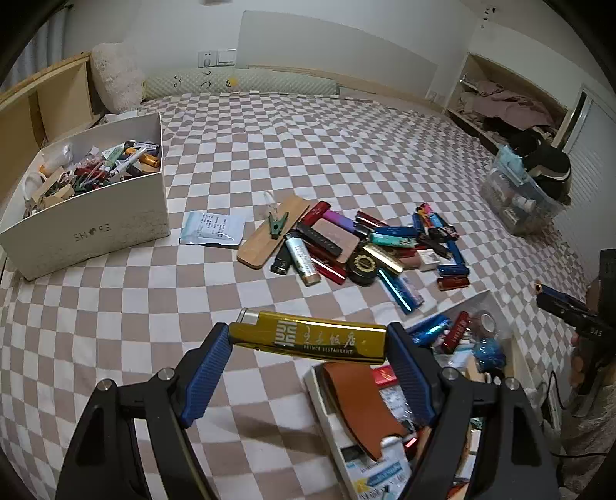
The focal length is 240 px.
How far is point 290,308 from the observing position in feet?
0.952

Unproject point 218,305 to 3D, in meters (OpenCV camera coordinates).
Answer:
(-0.106, 0.051, 0.272)

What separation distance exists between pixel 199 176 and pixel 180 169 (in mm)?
56

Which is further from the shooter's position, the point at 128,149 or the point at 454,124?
the point at 454,124

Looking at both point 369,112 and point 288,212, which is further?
point 369,112

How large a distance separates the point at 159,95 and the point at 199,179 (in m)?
0.681

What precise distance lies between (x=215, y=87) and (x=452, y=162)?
98.8cm

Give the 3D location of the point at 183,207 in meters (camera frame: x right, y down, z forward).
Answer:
(-0.212, -0.097, 0.362)

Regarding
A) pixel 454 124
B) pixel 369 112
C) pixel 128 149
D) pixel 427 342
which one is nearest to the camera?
pixel 427 342

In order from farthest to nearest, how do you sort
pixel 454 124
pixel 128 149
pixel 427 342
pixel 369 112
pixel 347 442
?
pixel 454 124, pixel 369 112, pixel 128 149, pixel 427 342, pixel 347 442

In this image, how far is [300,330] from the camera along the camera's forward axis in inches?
4.40

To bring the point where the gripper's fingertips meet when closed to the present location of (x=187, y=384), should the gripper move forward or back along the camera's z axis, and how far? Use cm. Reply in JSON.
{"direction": "back", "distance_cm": 6.5}

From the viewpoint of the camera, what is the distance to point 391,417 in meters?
0.184

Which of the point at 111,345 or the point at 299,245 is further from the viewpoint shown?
the point at 299,245

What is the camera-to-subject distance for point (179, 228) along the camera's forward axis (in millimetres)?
334

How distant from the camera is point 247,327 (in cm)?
11.2

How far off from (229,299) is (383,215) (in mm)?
322

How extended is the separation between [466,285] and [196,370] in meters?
0.442

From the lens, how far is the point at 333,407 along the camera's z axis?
0.657 ft

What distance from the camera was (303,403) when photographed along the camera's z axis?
0.218m

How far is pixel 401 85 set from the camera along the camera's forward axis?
3.401 ft

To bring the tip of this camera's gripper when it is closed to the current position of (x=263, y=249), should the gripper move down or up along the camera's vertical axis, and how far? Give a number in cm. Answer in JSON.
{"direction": "up", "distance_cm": 5.5}

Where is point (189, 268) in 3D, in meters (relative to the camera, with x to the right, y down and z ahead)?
(-0.158, 0.006, 0.295)

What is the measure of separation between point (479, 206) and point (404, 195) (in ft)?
1.050

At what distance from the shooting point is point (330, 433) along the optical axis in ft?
0.561

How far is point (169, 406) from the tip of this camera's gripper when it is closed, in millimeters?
87

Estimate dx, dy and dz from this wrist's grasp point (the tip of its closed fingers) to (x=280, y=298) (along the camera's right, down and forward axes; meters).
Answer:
(-0.031, 0.009, 0.166)
